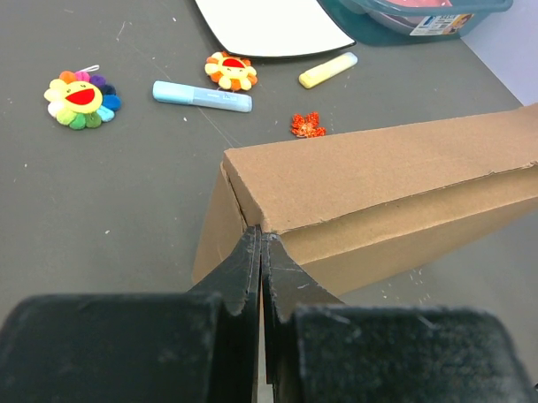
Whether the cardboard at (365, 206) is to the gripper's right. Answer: Yes
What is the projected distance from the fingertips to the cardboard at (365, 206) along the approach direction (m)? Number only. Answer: 0.010
